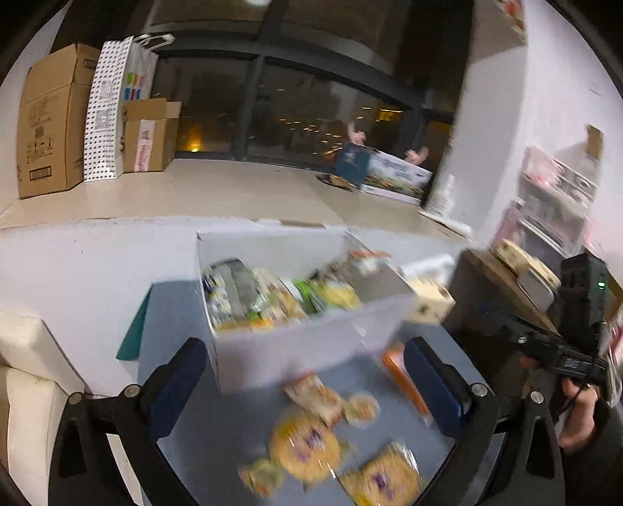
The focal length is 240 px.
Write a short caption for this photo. An open white box of packets sits on a blue-grey surface near a dark window, with more packets lying in front of it.
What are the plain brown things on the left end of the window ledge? Cardboard boxes
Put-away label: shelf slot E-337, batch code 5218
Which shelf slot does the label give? The label gives shelf slot E-337.
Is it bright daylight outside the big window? No, it's dark outside.
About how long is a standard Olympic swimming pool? An Olympic swimming pool is 50 metres long.
How much distance separates the camera from the white box @ (x=312, y=343)? [cm] 25.7 cm
Is the surface at (x=473, y=202) less than 200 cm from the camera? yes
is the camera less than 69 cm away from the surface at (x=420, y=239) yes
What distance is the blue counter @ (x=187, y=311) from the camera at? [cm] 34.5 cm
